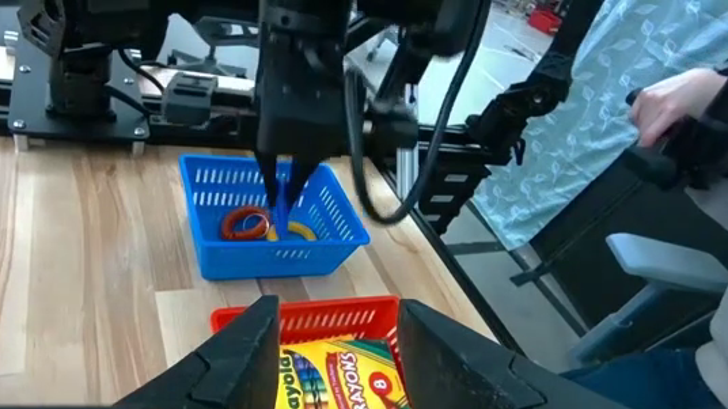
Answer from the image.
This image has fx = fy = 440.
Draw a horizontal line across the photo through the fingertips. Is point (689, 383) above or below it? Below
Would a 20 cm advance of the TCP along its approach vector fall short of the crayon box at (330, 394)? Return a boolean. False
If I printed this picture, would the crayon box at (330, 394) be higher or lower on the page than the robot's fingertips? Lower
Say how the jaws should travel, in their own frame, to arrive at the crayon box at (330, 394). 1.0 cm right; 13.5 cm down; 14.3 cm forward
